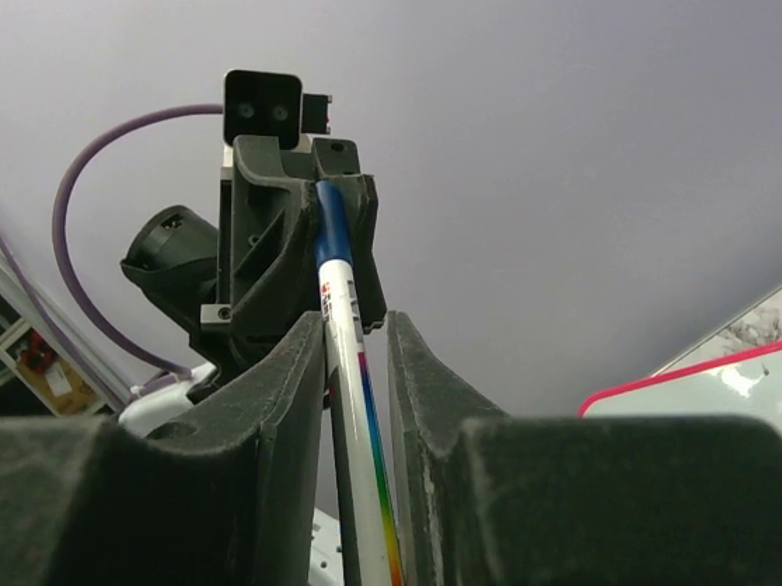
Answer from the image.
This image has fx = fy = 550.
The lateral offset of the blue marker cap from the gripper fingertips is 10 millimeters left.
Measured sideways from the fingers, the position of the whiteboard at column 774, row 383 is 249 millimeters right.
